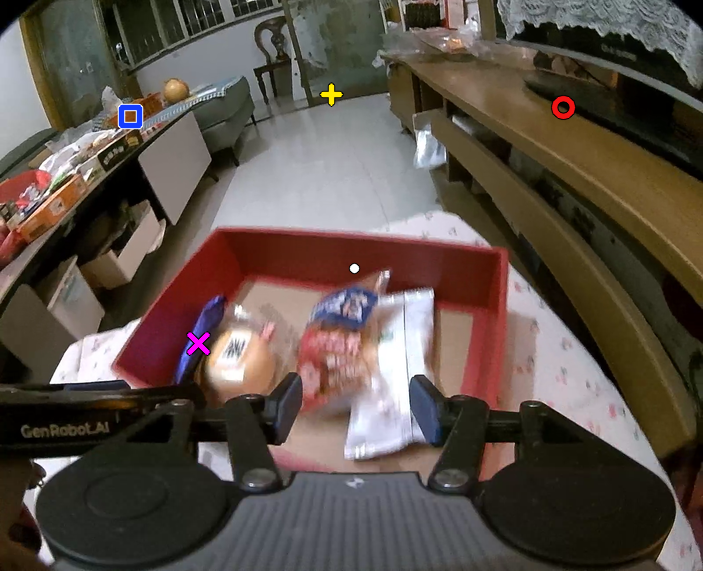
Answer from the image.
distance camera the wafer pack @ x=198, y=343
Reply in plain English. 24.1 centimeters from the camera.
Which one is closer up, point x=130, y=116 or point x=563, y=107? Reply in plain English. Point x=563, y=107 sits closer.
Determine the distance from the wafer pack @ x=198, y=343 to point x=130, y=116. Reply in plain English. Straight line: 165.6 centimeters.
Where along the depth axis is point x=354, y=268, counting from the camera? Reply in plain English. It's roughly 29.8 centimeters from the lens.
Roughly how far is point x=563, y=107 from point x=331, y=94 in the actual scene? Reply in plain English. Just about 230.1 centimeters.
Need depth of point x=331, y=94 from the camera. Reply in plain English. 214.9 centimeters, roughly.
